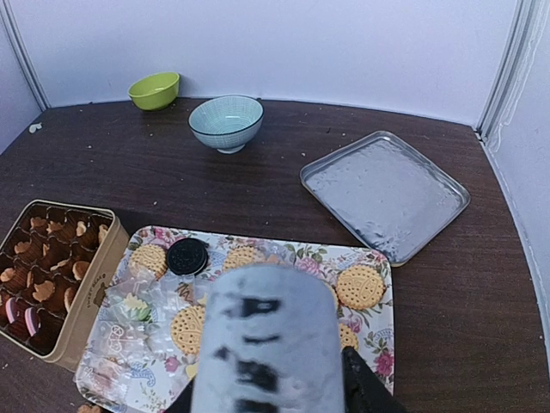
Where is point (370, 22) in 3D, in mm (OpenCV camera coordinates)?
(159, -314, 422)

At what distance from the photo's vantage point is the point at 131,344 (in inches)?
9.43

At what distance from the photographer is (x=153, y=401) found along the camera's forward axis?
20.8 centimetres

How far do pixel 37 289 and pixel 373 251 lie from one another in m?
0.380

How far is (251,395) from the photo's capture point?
0.190 feet

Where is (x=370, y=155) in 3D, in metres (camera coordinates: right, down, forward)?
(0.137, -0.073, 0.419)

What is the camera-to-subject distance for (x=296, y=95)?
22.10 inches

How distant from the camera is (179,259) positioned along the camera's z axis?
0.300 m

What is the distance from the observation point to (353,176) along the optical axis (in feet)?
1.278

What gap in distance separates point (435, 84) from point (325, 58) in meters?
0.220

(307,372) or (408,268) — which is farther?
(408,268)

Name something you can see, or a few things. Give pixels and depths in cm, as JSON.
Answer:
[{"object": "cookies", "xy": [360, 286], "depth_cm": 27.4}]

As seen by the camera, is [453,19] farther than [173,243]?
Yes

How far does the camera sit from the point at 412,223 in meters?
0.336

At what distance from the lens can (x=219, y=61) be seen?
0.531 meters

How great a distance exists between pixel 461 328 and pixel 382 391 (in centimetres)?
25.8

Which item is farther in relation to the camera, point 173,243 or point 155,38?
point 155,38

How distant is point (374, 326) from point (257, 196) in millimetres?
214
